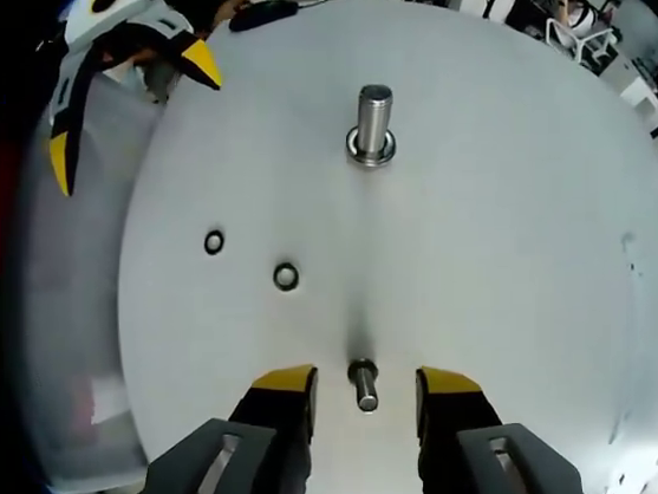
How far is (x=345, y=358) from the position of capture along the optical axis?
5.84 inches

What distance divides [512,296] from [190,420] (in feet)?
0.889

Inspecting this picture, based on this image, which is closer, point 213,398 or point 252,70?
point 213,398

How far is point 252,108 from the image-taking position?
207 millimetres

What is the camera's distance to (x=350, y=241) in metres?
0.167

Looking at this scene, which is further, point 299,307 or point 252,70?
point 252,70

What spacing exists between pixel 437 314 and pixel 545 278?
0.105 m

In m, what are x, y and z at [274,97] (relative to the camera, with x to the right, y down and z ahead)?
(-0.056, -0.144, 0.208)

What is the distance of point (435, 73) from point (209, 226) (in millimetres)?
265

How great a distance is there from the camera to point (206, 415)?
144mm

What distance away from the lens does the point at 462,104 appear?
0.191 m

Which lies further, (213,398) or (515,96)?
(515,96)

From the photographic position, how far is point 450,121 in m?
0.186

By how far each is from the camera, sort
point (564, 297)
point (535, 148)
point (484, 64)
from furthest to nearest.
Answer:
point (484, 64), point (535, 148), point (564, 297)

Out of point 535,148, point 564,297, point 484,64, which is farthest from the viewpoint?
point 484,64

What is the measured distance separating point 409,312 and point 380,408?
2.68 inches

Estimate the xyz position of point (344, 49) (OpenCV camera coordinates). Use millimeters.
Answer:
(10, -230, 223)

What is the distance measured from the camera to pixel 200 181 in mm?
192

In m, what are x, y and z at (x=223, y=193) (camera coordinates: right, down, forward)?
(-0.085, -0.043, 0.186)

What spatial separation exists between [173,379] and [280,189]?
0.176 meters

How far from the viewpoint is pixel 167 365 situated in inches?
6.16

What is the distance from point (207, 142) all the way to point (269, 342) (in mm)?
184

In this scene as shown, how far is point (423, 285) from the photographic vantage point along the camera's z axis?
15.5 centimetres
